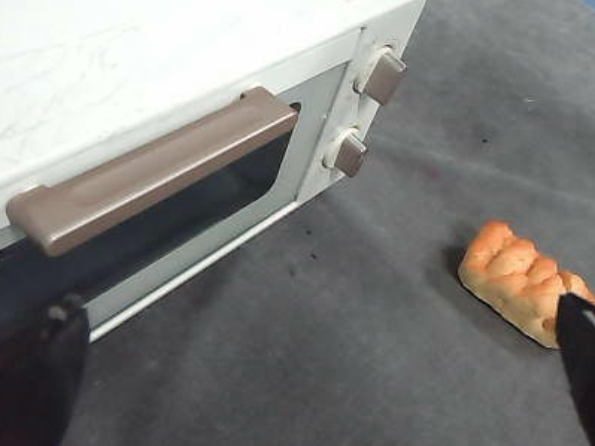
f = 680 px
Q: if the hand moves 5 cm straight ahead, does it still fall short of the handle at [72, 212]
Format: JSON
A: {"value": true}
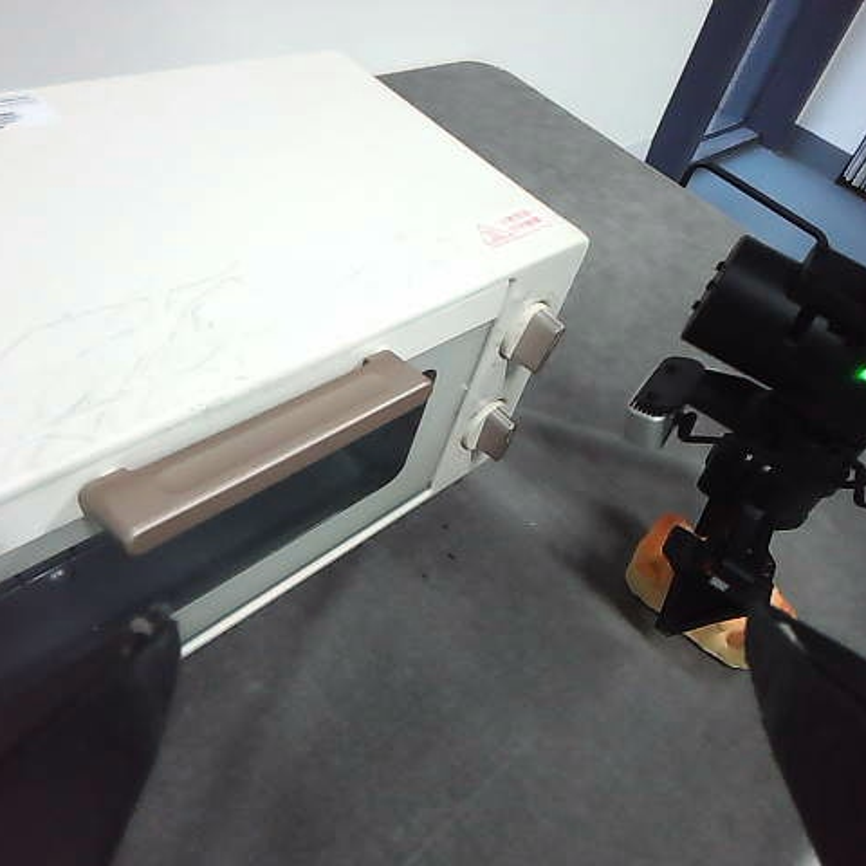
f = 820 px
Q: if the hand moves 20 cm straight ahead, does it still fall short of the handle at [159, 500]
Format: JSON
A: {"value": false}
